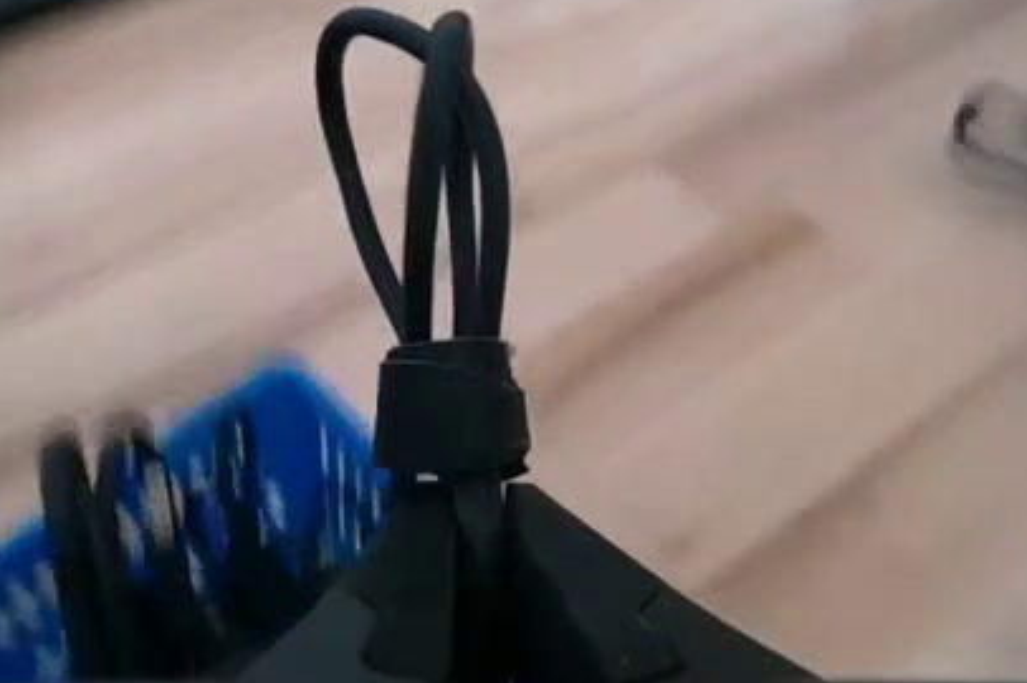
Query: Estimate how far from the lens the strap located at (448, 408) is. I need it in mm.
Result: 98mm
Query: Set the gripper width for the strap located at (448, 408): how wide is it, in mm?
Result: 18mm
